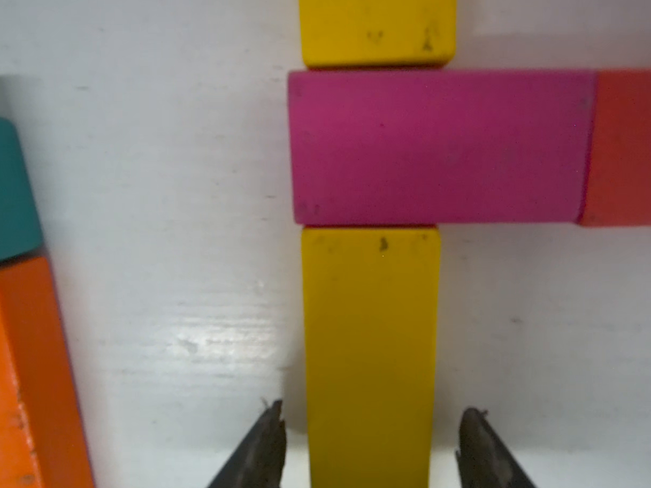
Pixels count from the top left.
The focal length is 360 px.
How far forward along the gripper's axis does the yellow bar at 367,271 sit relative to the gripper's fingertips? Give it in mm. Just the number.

6

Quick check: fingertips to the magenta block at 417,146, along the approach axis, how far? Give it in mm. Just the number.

11

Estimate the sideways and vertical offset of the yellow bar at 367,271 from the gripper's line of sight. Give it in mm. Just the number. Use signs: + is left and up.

[+3, +43]

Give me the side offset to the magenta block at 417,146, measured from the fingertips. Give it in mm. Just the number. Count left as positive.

-6

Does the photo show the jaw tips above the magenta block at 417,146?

no

